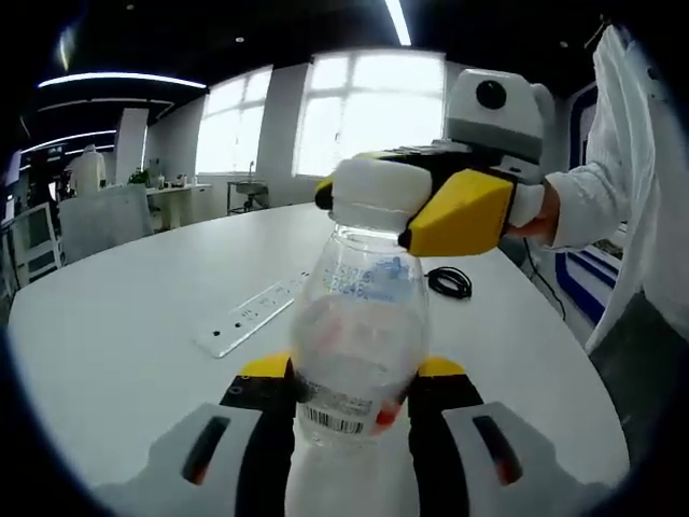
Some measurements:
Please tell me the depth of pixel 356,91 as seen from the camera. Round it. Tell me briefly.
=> The z-distance from the camera to pixel 356,91 is 7 feet.
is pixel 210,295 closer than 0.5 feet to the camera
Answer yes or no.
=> No.
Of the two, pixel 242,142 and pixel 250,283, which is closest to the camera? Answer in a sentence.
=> When pixel 242,142 and pixel 250,283 are compared by distance to the camera, the closer is pixel 250,283.
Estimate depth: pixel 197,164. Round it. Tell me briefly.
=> The camera is separated from pixel 197,164 by 11 feet.
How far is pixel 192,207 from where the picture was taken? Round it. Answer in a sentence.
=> Seen from the camera, pixel 192,207 lies at a depth of 8 feet.
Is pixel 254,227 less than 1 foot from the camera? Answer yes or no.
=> No.
